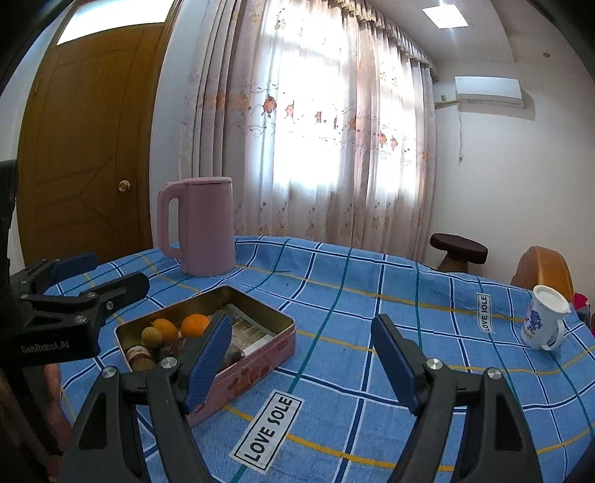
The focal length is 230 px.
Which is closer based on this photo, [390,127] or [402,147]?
[390,127]

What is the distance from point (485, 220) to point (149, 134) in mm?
2839

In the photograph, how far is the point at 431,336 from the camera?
0.31 meters

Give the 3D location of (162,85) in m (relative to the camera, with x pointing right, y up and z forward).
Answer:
(-0.678, 0.839, 0.731)

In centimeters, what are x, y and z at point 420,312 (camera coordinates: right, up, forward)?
(22.1, -10.4, 37.0)

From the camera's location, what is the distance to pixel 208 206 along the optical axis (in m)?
0.44

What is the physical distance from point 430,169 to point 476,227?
79.5cm

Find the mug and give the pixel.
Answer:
[545,321]

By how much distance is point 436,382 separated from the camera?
0.203 feet

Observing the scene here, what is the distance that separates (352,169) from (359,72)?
78.3cm

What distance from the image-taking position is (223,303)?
0.36m

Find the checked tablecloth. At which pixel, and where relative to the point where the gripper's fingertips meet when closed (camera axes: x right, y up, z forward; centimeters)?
(372, 297), offset (13.8, -4.5, 29.1)

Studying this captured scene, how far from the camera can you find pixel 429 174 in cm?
201.4

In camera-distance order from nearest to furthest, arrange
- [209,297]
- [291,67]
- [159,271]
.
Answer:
[209,297]
[159,271]
[291,67]

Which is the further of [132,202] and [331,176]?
[331,176]

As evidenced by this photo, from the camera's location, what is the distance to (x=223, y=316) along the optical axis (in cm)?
10.9

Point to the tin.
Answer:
[260,357]

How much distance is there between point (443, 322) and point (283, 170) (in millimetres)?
1092

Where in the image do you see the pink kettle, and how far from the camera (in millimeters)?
(203, 227), 451 millimeters

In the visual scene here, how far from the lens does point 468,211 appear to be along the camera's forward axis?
1.92 metres

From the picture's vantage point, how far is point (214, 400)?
0.18 m
